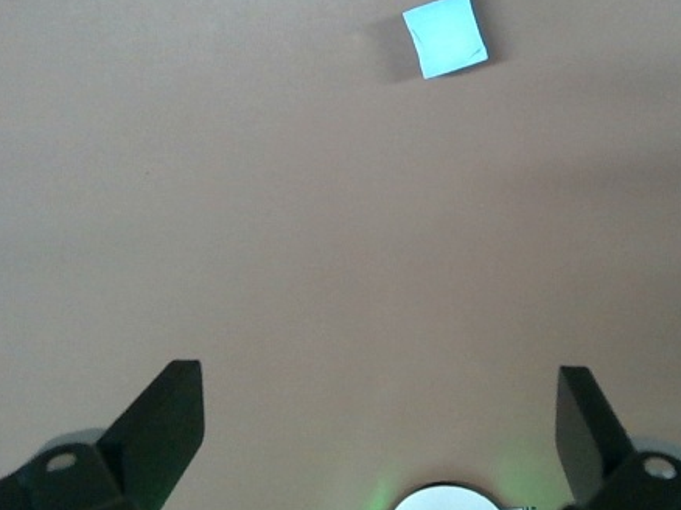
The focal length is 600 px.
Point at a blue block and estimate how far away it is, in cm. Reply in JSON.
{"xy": [442, 27], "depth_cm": 57.2}
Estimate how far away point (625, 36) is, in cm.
57.6
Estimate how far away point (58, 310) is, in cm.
67.4
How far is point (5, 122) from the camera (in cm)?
63.0
